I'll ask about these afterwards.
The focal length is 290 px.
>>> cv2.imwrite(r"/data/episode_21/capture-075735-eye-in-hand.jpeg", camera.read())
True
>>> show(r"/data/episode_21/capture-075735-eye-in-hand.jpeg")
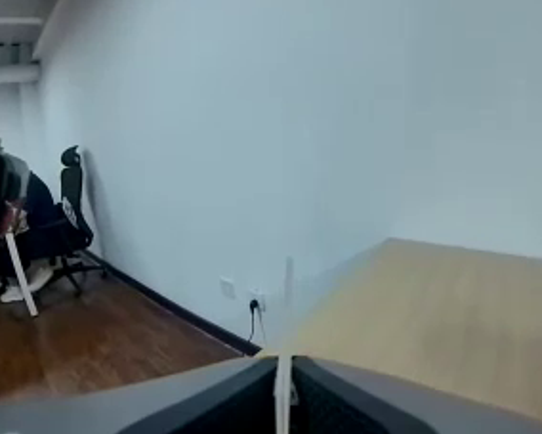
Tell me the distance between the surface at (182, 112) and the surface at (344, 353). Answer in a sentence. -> The real-world distance between the surface at (182, 112) and the surface at (344, 353) is approximately 49.1 inches.
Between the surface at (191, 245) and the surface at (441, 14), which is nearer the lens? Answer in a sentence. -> Between the surface at (441, 14) and the surface at (191, 245), the lens is nearest to the surface at (441, 14).
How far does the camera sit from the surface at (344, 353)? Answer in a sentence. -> The distance from the camera to the surface at (344, 353) is 14.7 inches.
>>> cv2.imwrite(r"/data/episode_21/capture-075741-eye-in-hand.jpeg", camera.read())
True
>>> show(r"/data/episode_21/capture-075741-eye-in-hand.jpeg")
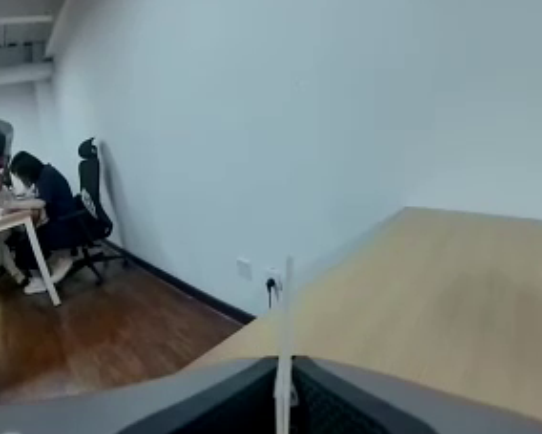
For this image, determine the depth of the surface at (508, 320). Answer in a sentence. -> From where the picture was taken, the surface at (508, 320) is about 10.6 inches away.
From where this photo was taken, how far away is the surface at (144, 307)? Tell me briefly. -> The depth at the surface at (144, 307) is 77.3 inches.
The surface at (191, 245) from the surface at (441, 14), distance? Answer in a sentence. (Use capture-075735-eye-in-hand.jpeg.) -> Between the surface at (191, 245) and the surface at (441, 14), the distance is 55.4 inches.
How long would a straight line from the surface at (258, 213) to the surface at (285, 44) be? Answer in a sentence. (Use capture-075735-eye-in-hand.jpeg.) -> From the surface at (258, 213) to the surface at (285, 44) it is 23.9 inches.
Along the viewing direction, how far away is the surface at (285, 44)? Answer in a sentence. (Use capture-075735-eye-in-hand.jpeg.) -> The surface at (285, 44) appears at a camera distance of 33.3 inches.
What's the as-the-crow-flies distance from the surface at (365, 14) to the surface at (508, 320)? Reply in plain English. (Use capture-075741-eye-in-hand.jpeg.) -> Straight-line distance, the surface at (365, 14) to the surface at (508, 320): 30.0 inches.
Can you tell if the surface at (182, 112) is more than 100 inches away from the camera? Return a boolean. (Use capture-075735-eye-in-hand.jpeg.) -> false
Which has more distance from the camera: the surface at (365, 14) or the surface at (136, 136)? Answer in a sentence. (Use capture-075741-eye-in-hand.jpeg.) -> Of the surface at (136, 136) and the surface at (365, 14), the more remote from the camera is the surface at (136, 136).
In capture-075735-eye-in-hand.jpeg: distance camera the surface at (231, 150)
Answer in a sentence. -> The distance between the lens and the surface at (231, 150) is 44.3 inches.
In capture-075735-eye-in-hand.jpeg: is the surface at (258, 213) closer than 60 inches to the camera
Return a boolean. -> true
